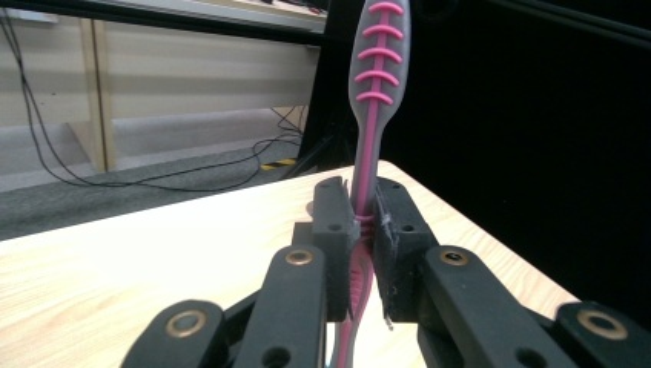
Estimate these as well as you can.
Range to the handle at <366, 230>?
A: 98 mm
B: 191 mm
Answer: A: 98 mm
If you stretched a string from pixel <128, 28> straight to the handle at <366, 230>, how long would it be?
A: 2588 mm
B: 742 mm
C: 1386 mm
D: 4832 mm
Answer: C: 1386 mm
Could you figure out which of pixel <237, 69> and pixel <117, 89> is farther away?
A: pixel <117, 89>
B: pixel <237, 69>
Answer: B: pixel <237, 69>
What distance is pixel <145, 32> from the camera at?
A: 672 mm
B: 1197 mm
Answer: B: 1197 mm
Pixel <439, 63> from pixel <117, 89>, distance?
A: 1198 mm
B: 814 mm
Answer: A: 1198 mm
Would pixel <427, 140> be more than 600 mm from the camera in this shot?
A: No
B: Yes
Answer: B: Yes
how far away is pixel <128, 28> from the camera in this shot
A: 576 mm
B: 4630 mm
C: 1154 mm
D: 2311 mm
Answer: C: 1154 mm
